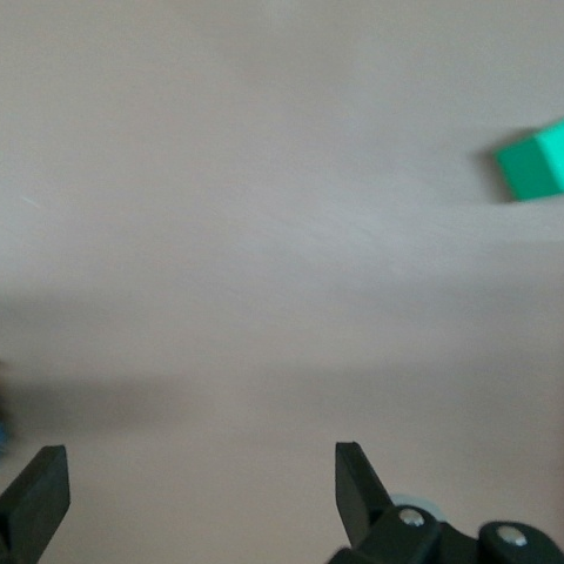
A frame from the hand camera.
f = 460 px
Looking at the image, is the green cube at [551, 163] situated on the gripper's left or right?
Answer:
Right.
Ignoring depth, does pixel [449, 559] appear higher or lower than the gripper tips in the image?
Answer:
Lower.
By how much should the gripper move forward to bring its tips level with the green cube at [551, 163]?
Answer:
0.187 meters.
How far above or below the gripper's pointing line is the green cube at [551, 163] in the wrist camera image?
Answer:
0.129 meters up.
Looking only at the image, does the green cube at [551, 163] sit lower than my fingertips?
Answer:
No.
